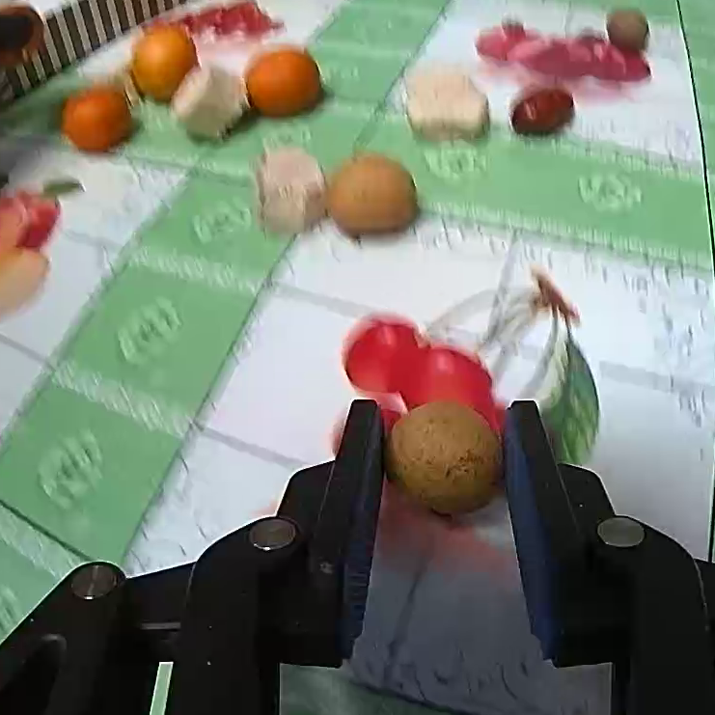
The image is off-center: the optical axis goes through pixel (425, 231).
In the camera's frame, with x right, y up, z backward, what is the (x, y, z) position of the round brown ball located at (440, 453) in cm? (0.2, -3.5, -11.3)
